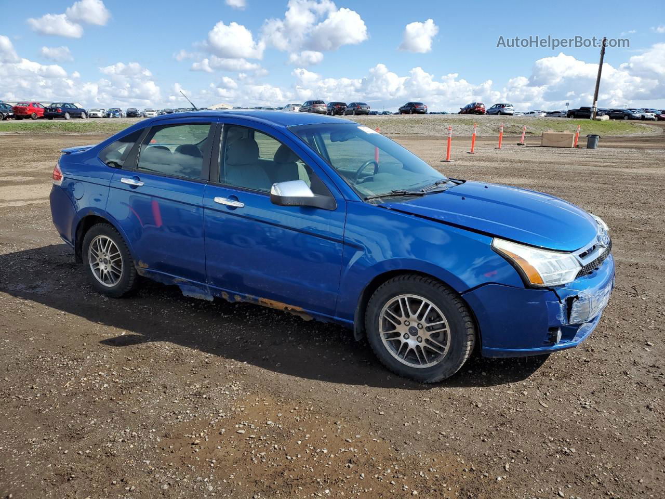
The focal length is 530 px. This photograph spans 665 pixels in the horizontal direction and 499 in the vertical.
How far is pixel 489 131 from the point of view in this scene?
43.2 m

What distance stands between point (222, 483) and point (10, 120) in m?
57.8

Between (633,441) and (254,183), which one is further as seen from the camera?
(254,183)

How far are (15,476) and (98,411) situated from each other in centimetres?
64

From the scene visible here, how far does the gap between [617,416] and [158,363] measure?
3.18 meters

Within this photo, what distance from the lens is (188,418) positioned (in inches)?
130

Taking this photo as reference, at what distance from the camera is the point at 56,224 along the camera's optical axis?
18.3 feet

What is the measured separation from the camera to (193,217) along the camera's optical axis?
4457 mm

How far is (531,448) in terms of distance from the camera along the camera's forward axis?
3.03 metres

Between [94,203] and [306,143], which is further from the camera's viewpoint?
[94,203]

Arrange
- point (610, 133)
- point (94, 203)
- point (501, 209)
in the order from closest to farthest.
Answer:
point (501, 209), point (94, 203), point (610, 133)

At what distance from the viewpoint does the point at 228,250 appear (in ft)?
14.1

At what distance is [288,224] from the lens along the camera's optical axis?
3965mm

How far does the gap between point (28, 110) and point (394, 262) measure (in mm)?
59979

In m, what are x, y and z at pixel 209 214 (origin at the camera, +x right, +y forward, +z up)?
(-1.01, 4.36, 0.29)

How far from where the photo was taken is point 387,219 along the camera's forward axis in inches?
143

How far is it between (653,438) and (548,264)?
1.16 meters

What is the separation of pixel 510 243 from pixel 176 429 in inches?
93.0

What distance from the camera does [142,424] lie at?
3.23m

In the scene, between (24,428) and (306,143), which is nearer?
(24,428)

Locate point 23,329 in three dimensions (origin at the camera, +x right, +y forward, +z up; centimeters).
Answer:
(-267, 459, -69)

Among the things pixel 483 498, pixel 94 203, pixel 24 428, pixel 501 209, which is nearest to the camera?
pixel 483 498

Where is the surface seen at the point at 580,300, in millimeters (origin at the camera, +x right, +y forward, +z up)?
(1594, 3422, -326)
